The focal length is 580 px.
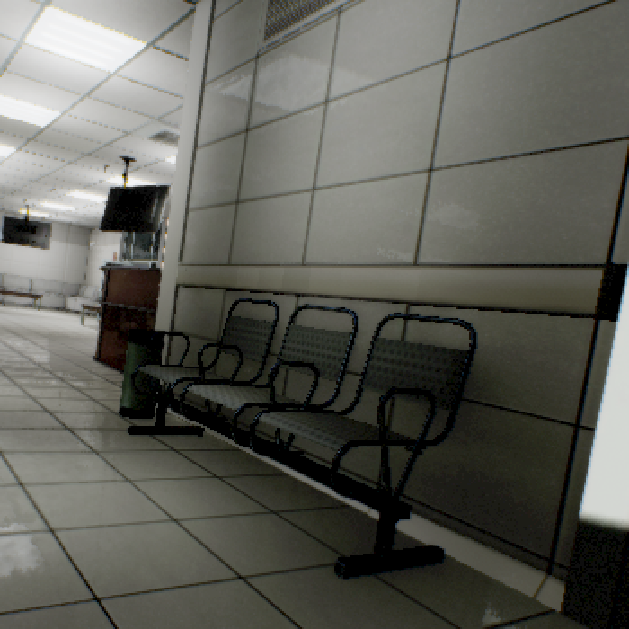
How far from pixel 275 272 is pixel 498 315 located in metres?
1.46

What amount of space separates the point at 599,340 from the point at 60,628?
75.7 inches

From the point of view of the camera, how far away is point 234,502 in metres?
2.57

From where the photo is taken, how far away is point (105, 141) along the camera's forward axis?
9.03m

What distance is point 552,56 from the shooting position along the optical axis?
243 centimetres

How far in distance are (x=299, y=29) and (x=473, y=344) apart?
235 centimetres

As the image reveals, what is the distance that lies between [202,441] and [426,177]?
208cm

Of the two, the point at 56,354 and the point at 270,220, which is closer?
the point at 270,220

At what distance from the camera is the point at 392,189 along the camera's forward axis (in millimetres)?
2954

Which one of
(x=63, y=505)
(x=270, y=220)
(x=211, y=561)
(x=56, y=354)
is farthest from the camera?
(x=56, y=354)

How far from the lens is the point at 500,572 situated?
2251mm

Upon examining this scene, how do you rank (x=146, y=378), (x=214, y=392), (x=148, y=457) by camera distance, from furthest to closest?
(x=146, y=378) → (x=148, y=457) → (x=214, y=392)

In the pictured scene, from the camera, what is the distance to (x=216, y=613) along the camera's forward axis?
157cm

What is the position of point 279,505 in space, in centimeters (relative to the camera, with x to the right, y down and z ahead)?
(-17, 90, 264)

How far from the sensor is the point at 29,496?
2.15 m

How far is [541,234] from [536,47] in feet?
2.42

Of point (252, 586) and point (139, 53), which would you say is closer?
point (252, 586)

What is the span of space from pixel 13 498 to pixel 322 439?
1.26m

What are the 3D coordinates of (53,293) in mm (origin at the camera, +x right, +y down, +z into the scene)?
(-9767, -769, 20202)

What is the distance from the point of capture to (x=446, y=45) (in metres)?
2.83

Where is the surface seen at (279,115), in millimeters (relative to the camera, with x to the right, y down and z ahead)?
(-253, -1240, 3765)

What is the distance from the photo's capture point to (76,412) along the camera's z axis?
3.85m
